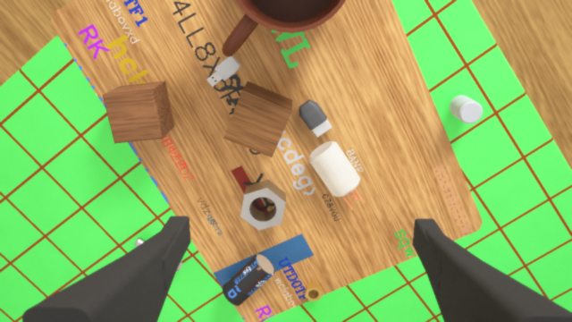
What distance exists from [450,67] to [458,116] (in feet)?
0.148

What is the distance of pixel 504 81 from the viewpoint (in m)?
0.397

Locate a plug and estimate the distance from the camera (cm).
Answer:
(314,117), 39.7 cm

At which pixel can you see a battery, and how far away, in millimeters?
[248,279], 439 millimeters

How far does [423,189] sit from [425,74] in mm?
108

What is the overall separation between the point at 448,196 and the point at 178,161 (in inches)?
10.14

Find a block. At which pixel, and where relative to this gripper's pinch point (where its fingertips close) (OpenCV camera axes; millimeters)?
[259,119], offset (-27, -59, 204)

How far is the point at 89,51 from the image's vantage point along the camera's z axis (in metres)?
0.394

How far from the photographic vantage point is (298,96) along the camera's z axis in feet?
1.324

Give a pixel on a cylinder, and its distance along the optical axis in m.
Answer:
(466,109), 0.377 m

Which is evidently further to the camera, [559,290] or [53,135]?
[559,290]

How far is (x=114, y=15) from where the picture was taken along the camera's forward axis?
0.384 m

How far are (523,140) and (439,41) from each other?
0.123 metres

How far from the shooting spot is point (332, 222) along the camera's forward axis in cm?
44.4

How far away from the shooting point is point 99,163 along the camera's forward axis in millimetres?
429

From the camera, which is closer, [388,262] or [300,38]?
[300,38]

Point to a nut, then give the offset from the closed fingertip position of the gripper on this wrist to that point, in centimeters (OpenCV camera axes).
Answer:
(259, 216), offset (-3.0, 2.7, 26.9)

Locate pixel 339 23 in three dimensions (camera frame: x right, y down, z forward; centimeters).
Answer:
(4.5, -11.5, 38.3)

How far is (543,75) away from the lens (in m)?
1.181

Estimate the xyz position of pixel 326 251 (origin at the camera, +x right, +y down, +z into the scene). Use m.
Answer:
(0.041, 0.091, 0.455)

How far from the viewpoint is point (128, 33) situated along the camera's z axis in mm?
388

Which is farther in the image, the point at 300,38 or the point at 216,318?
the point at 216,318

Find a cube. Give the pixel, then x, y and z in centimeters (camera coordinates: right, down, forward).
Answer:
(138, 112), at (-11.9, -3.9, 36.9)
